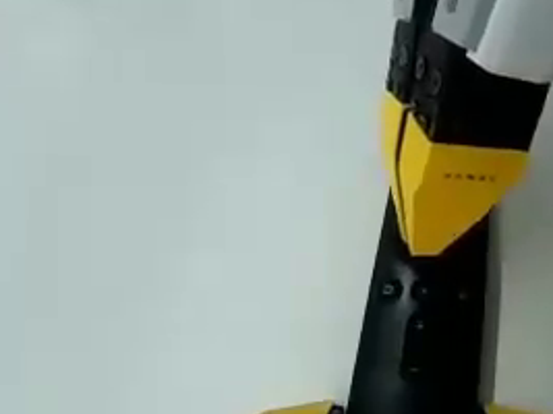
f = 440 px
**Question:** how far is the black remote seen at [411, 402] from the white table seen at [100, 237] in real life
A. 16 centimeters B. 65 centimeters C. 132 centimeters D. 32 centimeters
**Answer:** A

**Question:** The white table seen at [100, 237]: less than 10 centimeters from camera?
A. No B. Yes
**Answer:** A

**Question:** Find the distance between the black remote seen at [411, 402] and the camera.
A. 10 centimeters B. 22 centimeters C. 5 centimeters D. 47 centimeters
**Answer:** A

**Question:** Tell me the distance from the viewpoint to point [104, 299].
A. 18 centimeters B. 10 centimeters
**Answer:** A

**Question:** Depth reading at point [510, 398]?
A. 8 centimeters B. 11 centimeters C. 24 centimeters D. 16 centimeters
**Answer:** B

